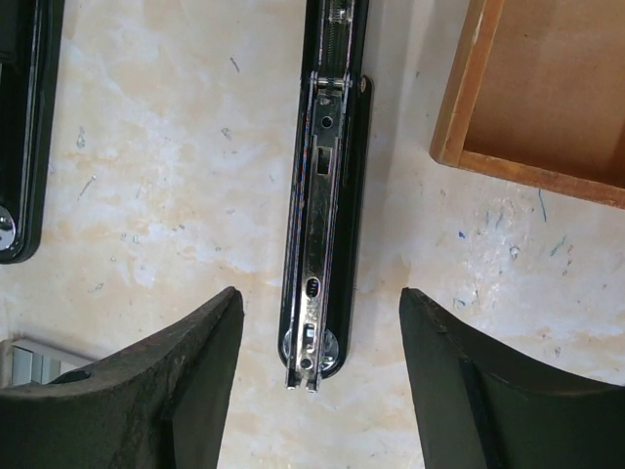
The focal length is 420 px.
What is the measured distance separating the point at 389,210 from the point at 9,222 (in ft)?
0.656

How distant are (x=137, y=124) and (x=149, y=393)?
174 millimetres

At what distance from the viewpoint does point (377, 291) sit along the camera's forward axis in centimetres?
21.1

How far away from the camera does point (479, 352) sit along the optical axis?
0.086 m

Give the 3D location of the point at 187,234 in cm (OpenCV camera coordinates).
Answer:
(-6.5, 0.0, 22.4)

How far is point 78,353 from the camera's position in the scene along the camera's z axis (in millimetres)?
256

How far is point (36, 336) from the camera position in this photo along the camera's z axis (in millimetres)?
260

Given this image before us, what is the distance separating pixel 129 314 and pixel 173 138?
103 mm

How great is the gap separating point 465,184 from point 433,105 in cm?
3.9

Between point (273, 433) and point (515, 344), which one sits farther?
point (273, 433)

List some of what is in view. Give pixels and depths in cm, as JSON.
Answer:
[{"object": "staples", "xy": [28, 357], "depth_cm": 25.4}]

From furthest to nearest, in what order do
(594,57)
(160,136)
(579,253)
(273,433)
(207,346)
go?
(273,433)
(160,136)
(579,253)
(594,57)
(207,346)

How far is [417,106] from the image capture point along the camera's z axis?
18.7 centimetres

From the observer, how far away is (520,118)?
0.176 meters

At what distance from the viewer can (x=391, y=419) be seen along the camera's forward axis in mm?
228

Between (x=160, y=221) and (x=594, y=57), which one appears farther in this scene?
(x=160, y=221)

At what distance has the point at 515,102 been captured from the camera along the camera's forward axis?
175 mm

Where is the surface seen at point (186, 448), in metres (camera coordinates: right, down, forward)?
(-0.027, 0.045, 0.089)
